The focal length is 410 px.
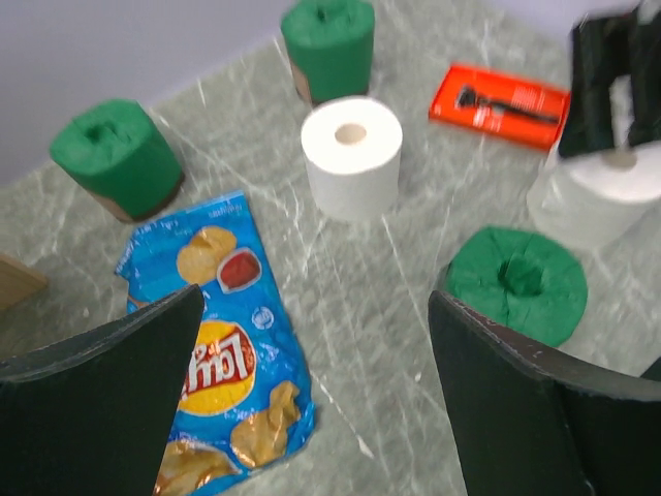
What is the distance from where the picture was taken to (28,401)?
0.214 ft

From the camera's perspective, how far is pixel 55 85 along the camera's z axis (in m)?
0.55

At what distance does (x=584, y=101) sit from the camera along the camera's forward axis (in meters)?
0.32

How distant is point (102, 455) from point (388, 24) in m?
0.75

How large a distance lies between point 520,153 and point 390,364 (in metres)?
0.33

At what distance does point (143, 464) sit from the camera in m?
0.10

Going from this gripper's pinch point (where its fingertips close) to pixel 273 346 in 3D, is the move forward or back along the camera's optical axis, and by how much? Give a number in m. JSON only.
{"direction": "forward", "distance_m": 0.266}

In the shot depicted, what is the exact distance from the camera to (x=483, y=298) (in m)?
0.34

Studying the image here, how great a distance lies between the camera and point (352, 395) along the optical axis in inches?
16.37

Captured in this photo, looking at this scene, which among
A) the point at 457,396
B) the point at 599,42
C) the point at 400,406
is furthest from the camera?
the point at 400,406

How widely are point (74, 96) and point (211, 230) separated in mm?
305

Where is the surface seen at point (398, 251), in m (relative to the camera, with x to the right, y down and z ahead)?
(0.083, 0.001, 0.486)

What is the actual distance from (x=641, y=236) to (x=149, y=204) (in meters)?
0.60

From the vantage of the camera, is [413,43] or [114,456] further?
[413,43]

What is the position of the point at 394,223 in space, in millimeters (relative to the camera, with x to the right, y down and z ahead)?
(81, -33, 504)

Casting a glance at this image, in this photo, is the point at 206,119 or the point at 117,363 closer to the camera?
the point at 117,363

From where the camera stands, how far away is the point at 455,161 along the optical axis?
54.0 cm

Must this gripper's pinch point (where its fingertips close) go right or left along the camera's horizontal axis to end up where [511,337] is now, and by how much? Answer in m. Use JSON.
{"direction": "right", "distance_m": 0.051}

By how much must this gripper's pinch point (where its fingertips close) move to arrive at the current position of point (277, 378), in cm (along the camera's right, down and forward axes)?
(-4.5, 10.9, 25.0)

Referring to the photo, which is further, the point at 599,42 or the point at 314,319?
the point at 314,319

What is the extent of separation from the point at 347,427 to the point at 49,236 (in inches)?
18.40

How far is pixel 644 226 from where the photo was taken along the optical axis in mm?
472

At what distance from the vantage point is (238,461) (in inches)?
14.56

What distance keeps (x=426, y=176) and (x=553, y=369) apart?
0.48 m

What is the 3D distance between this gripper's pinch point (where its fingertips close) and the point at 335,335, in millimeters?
307

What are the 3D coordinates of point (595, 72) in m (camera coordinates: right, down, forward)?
(0.199, -0.133, 0.299)

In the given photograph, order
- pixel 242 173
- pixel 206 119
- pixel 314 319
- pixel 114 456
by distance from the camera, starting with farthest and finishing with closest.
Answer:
pixel 206 119 → pixel 242 173 → pixel 314 319 → pixel 114 456
